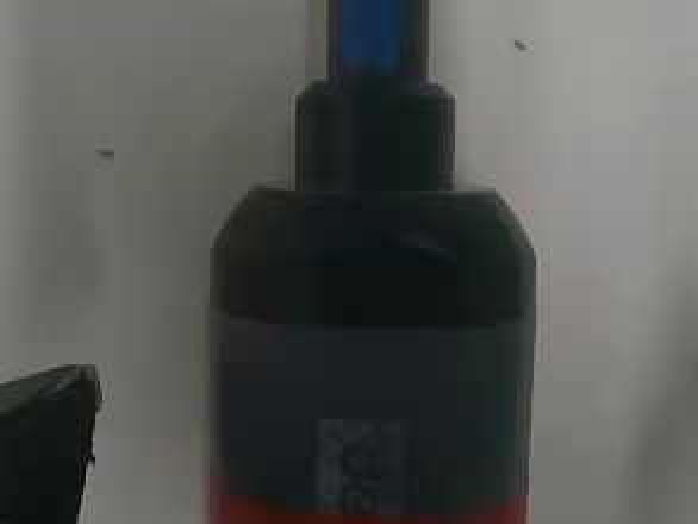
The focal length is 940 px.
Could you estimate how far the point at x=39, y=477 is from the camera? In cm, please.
Approximately 8.4 cm

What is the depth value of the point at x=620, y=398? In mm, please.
Approximately 109 mm

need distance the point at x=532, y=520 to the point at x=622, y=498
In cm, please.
Approximately 1.1 cm

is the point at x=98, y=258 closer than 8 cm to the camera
Nope

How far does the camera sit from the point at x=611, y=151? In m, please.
Approximately 0.107 m

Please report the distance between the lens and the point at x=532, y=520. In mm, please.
Approximately 111 mm

